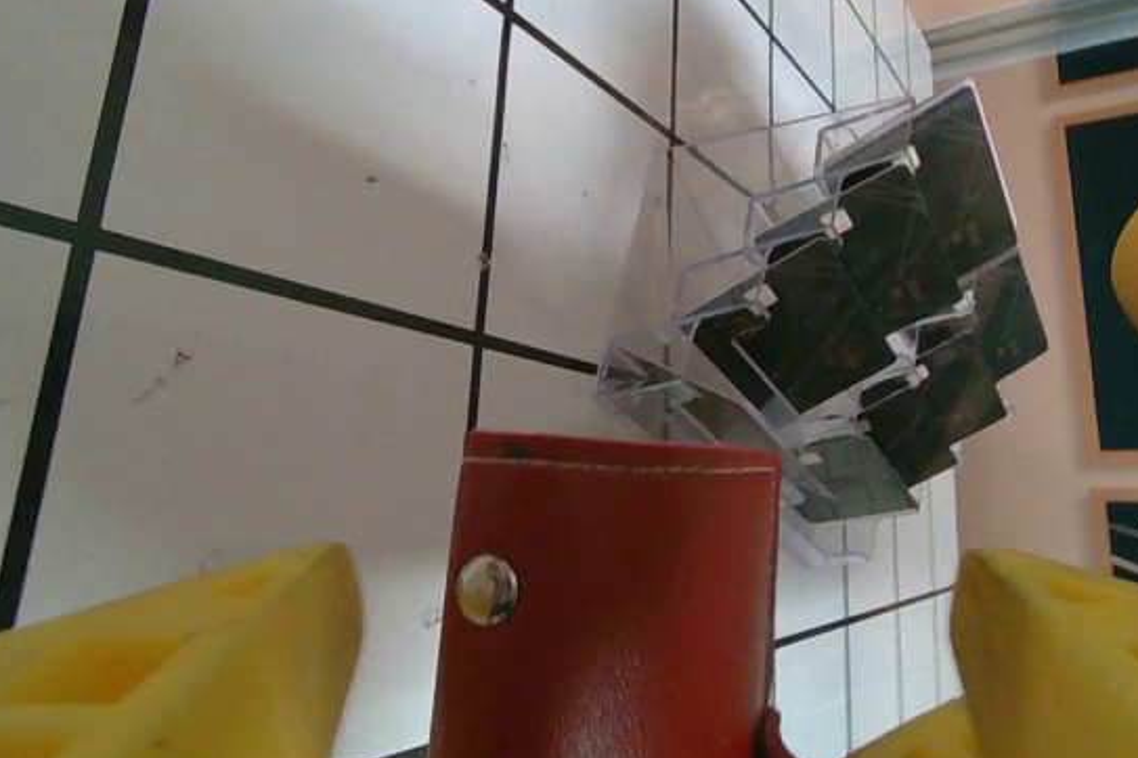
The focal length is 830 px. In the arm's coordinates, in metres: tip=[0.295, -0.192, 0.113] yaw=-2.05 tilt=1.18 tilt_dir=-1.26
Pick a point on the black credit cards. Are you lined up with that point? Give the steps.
Black credit cards: at (900, 250)
Where the gripper would land if it went straight down: (144, 552)
Error right in the image ≈ 0.194 m
Error up in the image ≈ 0.093 m
Image right, in the arm's axes = (cos(yaw), sin(yaw)) = (cos(-2.05), sin(-2.05)) = (-0.461, -0.887)
Image up, in the arm's axes = (-sin(yaw), cos(yaw)) = (0.887, -0.461)
Move = error right × image right + error up × image up = 0.194 × (-0.461, -0.887) + 0.093 × (0.887, -0.461) = (-0.007, -0.215) m
New position = tip + move = (0.295, -0.192) + (-0.007, -0.215) = (0.288, -0.407) m
Length of the move = √((-0.007)² + (-0.215)²) = 0.215 m
Lined up (within 0.02 m)? 0.215 ≥ 0.02, so no
